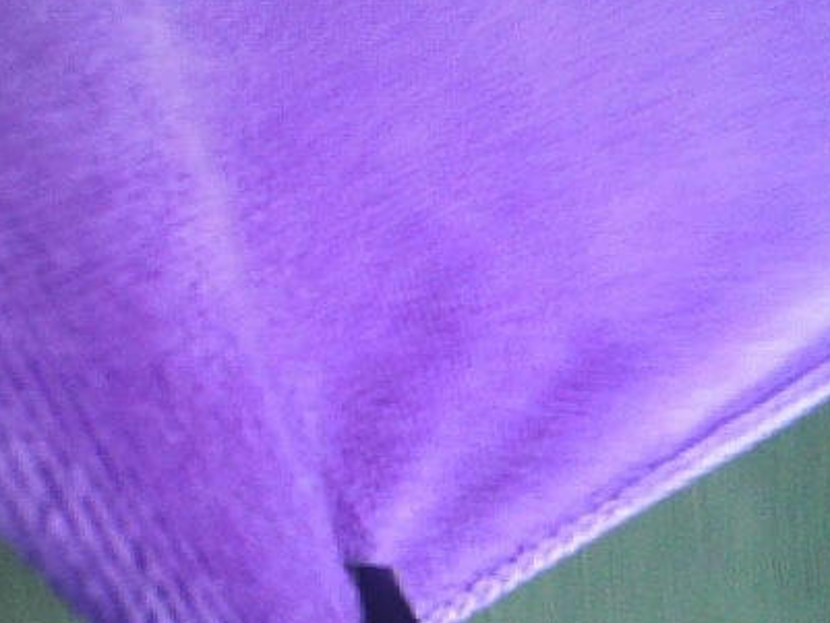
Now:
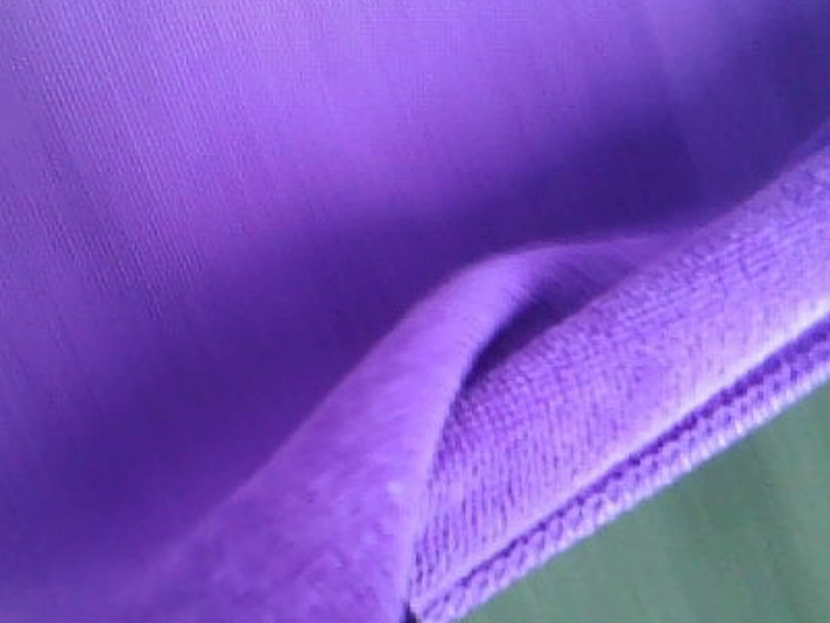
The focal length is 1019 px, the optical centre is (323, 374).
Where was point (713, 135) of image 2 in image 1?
out of view
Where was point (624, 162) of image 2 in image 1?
out of view
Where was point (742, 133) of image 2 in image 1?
out of view
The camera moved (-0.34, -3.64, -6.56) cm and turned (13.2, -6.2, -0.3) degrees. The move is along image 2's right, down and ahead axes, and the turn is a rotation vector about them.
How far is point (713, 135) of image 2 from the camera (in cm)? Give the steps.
Same point in image 1: out of view, so can't triangulate
Depth ~ 23.0 cm
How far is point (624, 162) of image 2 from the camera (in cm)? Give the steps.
Same point in image 1: out of view, so can't triangulate
Depth ~ 22.6 cm
